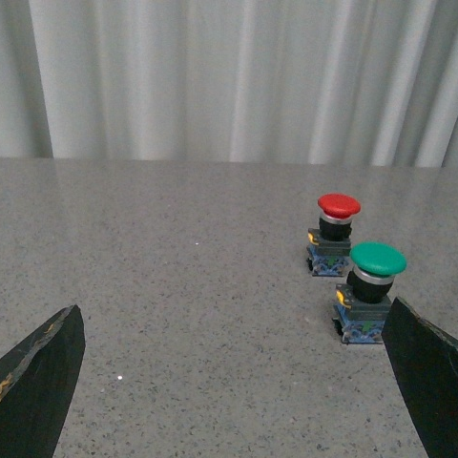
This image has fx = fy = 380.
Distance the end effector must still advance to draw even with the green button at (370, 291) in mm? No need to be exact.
about 135 millimetres

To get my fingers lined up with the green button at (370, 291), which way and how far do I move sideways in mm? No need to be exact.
right by 117 millimetres

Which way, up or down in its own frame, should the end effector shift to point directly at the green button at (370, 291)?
down

